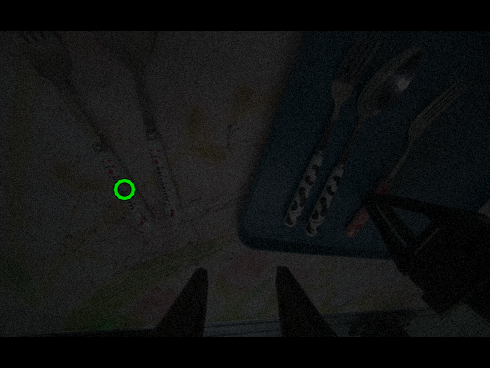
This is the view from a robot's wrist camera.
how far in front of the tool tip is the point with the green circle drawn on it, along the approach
65 mm ahead.
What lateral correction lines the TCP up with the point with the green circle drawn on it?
It comes to 101 mm left.
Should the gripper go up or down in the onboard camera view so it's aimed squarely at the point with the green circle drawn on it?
It has to go up to point at the point with the green circle drawn on it.
